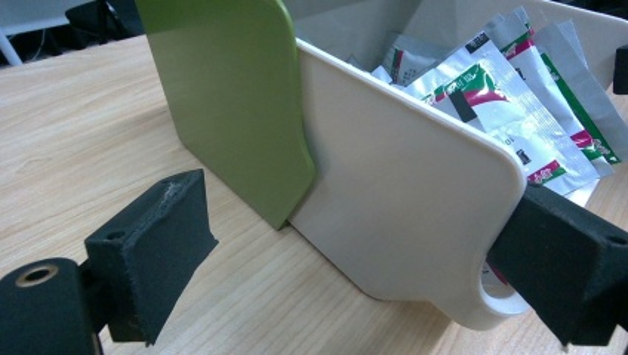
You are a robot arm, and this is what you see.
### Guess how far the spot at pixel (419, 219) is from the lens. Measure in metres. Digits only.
0.098

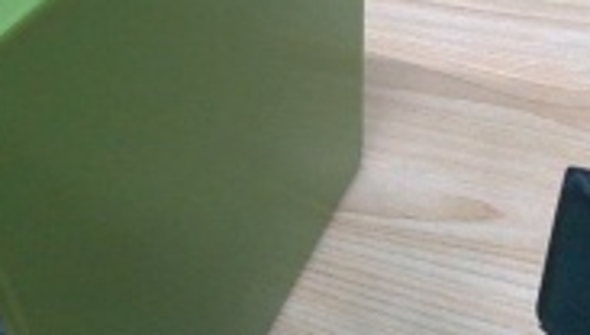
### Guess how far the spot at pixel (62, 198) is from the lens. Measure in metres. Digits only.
0.094

